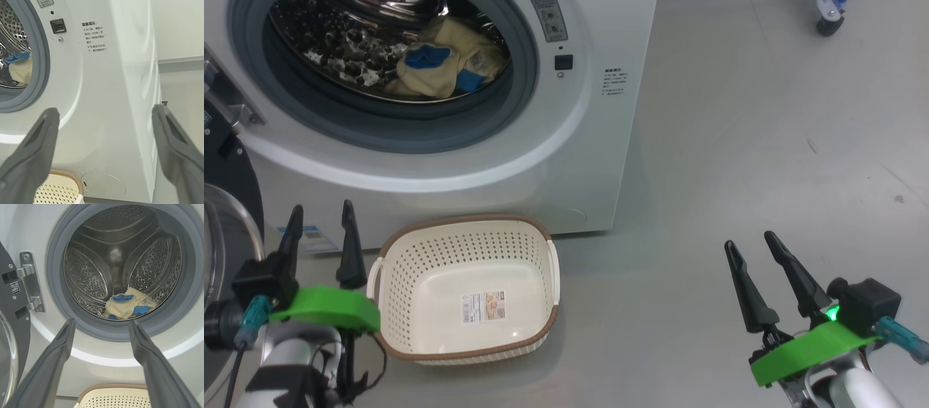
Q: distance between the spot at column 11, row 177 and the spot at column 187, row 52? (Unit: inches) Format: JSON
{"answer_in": 39.7}
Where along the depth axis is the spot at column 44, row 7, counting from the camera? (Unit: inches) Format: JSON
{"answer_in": 13.5}
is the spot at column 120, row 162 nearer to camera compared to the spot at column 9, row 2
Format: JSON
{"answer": false}
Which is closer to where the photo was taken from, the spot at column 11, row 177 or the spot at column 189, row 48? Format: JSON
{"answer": "spot at column 11, row 177"}
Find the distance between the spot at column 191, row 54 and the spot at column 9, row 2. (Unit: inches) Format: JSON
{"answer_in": 32.2}
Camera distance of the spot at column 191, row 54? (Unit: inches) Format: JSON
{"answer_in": 38.3}
